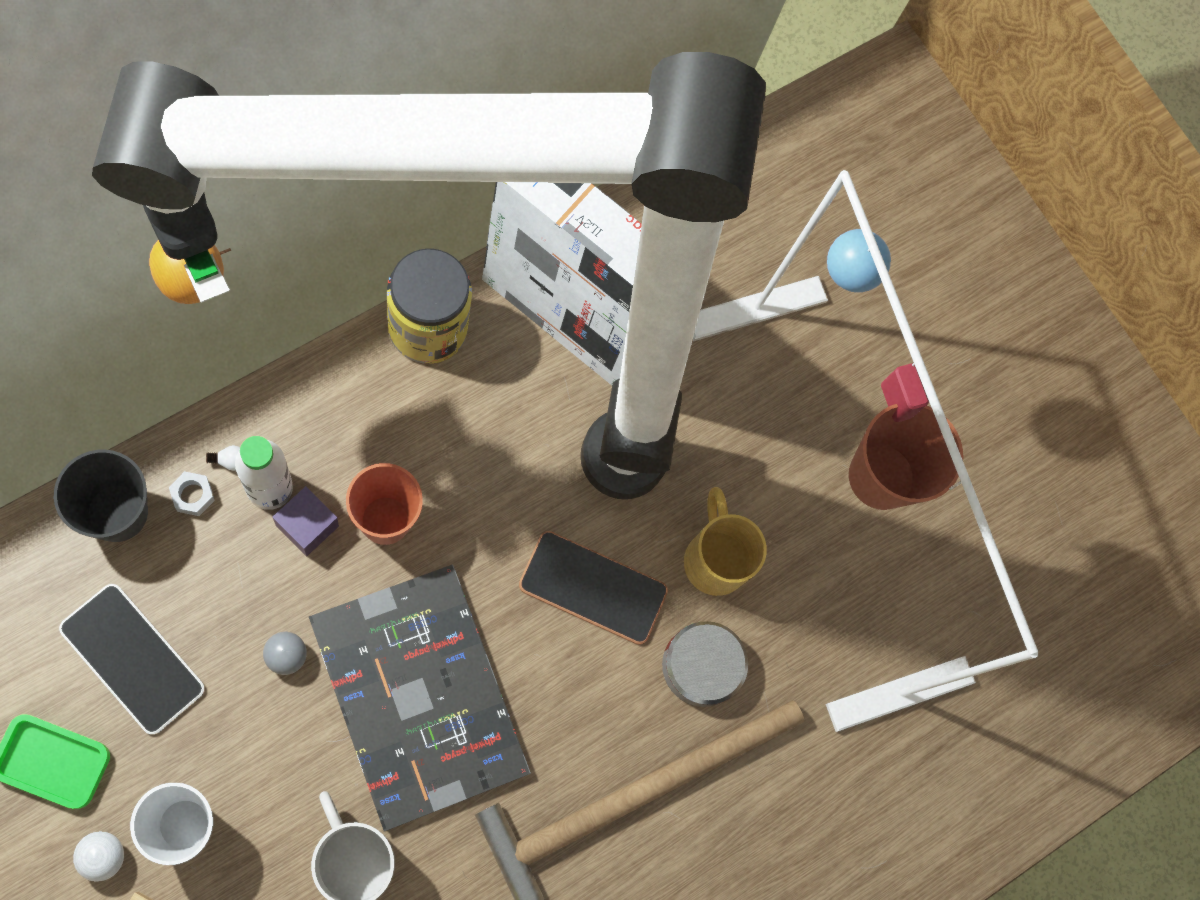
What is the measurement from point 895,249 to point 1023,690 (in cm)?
50.9

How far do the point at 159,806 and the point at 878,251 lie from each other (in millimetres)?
850

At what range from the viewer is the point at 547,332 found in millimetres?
1676

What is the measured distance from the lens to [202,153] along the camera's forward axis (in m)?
1.032

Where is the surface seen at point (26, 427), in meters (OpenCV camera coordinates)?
(-0.715, -0.028, 1.925)

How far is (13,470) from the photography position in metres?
2.033

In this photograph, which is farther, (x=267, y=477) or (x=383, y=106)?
(x=267, y=477)

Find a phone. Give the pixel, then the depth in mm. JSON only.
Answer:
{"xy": [132, 659], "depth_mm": 1532}

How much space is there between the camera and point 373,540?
1.571 metres

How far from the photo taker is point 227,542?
1.580 m

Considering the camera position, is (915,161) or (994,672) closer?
(994,672)

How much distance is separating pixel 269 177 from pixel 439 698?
674 millimetres

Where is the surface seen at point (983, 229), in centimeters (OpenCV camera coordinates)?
(44.0, -25.3, 177.4)

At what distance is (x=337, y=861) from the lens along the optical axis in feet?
4.964

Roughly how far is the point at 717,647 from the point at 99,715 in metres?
0.619

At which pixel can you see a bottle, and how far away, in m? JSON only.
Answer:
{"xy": [264, 473], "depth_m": 1.476}

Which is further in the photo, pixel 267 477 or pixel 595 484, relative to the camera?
pixel 595 484

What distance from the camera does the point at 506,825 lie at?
4.999 feet

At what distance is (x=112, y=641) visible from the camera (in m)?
1.534
